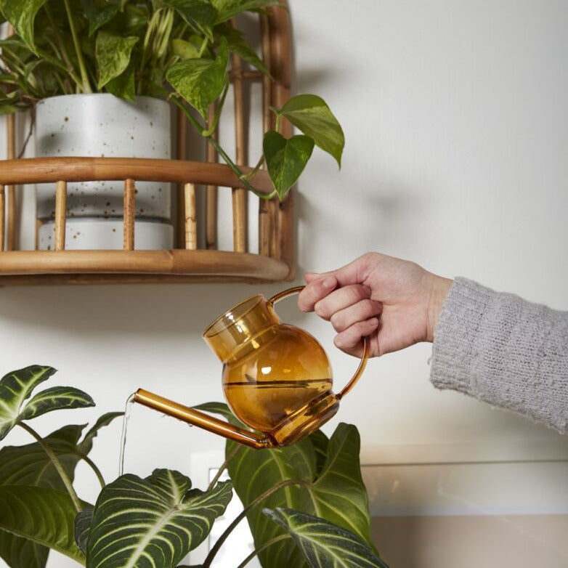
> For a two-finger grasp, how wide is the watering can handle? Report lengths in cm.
Approx. 5.3 centimetres.
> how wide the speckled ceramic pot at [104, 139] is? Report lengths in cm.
Approx. 12.7 centimetres.
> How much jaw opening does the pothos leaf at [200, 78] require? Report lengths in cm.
Approx. 5.4 centimetres.
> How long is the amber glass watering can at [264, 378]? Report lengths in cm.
Approx. 17.7 centimetres.
